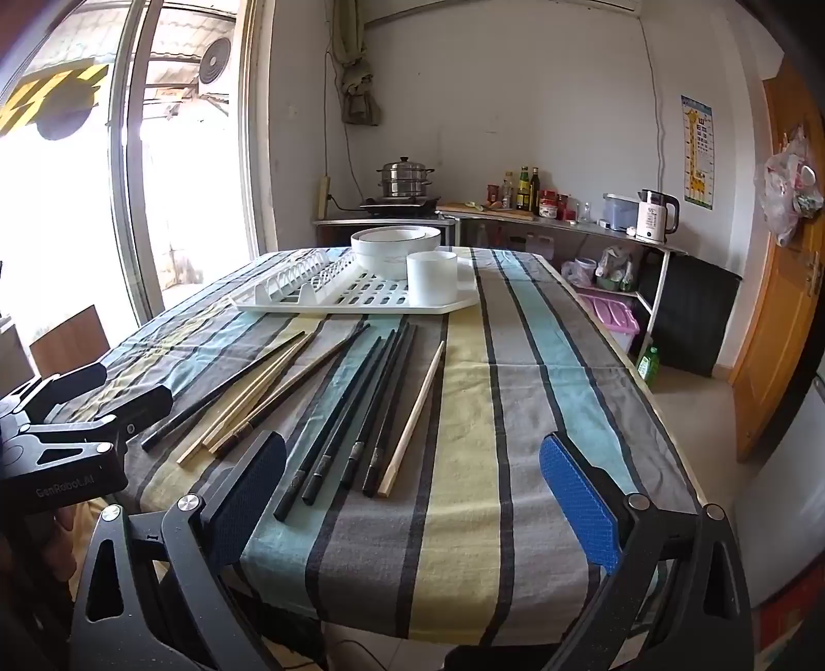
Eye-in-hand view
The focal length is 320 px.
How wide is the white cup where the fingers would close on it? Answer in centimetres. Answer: Around 6.5 centimetres.
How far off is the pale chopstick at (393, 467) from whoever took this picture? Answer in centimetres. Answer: Around 19.8 centimetres.
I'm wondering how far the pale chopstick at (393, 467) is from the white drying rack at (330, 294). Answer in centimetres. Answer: Around 33.3 centimetres.
